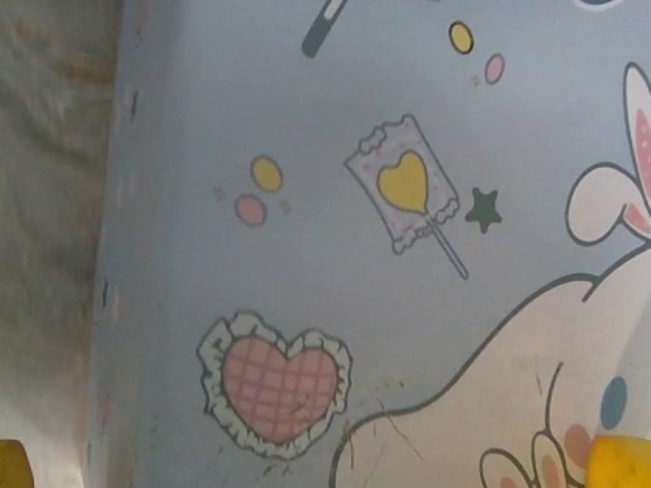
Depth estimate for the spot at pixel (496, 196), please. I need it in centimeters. 8.2 cm
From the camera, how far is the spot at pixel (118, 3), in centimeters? 12.6 cm
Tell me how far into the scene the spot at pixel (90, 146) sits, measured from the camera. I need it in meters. 0.126 m
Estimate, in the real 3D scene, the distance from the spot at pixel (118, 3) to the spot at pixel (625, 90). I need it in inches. 3.9 in
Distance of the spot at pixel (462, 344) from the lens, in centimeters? 8.1 cm
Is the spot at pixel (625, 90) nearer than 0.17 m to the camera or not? Yes
